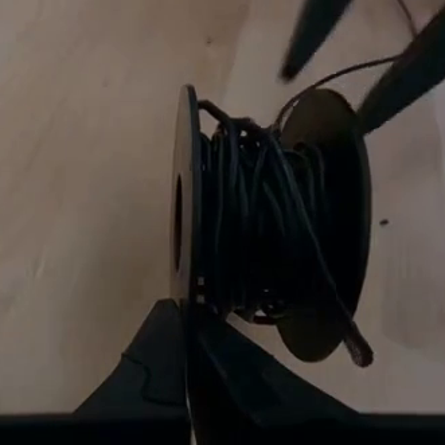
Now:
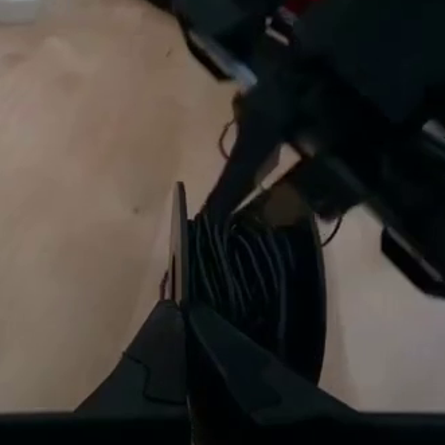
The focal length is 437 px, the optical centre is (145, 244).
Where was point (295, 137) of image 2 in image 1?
moved
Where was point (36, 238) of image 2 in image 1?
[96, 67]
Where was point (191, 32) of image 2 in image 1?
moved
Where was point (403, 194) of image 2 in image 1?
moved
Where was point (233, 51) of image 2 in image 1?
moved
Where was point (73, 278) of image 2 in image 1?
[140, 112]
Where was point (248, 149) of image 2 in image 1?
moved
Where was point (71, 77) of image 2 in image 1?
out of view
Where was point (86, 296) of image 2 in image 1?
[156, 131]
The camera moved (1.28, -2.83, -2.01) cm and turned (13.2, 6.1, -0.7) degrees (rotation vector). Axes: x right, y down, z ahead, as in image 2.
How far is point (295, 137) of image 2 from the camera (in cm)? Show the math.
Same point in image 1: it moved, so can't triangulate
Depth ≈ 18.7 cm
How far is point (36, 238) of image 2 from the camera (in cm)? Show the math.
Same point in image 1: (96, 67)
Lens distortion: small
Without the rotation = (96, 67) rotated by (-13.2, -6.1, 0.7) degrees = (54, 173)
Disparity in y = 173 - 238 = -65 px
Pixels from centre = 173 - 244 = -71 px
Depth = (focal length × move down - pixels from centre × move ahead) / disparity = (437 × (-2.83) - (-71) × (-2.01)) / (-65) = (-1236.71 - 142.71) / (-65) = -1379.42 / (-65) = 21.2 cm
